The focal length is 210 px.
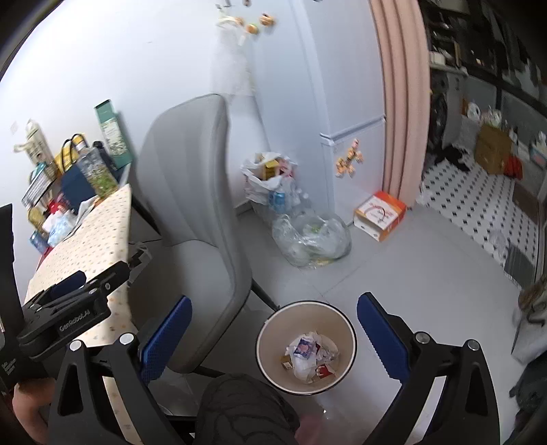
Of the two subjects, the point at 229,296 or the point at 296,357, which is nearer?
the point at 229,296

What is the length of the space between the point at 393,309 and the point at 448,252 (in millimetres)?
501

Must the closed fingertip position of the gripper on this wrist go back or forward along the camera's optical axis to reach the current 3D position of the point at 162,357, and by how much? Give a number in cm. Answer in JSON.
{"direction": "back", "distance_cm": 5.9}

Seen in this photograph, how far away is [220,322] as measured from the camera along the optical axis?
1.682 feet

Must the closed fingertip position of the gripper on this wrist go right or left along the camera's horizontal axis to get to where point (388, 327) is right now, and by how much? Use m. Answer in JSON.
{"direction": "right", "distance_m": 0.049}

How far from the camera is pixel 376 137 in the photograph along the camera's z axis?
88.8 cm

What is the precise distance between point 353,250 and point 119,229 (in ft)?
3.35

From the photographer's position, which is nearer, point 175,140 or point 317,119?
point 175,140

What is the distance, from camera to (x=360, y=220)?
109.9 centimetres

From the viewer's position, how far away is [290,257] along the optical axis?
1.02m

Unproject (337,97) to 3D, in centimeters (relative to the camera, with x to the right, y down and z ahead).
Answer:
(24.2, -51.8, 64.5)

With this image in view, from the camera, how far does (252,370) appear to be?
0.76m

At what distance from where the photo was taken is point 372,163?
981 millimetres

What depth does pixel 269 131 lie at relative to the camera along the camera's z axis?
108.1cm

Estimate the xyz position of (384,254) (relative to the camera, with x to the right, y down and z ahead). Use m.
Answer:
(0.579, 0.102, 0.985)

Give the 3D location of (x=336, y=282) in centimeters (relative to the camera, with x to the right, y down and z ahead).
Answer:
(30.4, 23.1, 95.5)

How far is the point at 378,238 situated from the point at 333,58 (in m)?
0.90

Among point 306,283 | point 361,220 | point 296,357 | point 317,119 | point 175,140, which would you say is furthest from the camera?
point 361,220

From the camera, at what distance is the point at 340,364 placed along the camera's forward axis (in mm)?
541

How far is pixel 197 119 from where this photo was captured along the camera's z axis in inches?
16.16

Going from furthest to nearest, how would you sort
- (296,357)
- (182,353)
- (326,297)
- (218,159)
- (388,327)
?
(326,297)
(296,357)
(182,353)
(218,159)
(388,327)

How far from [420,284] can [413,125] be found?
763mm

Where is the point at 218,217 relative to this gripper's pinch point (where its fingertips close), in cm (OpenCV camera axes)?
(-11.1, -7.0, 28.2)

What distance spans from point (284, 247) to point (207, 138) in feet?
2.32

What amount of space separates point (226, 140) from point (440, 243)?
1.20 meters

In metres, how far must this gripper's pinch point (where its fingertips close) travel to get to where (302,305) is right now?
0.42

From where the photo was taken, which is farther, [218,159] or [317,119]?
[317,119]
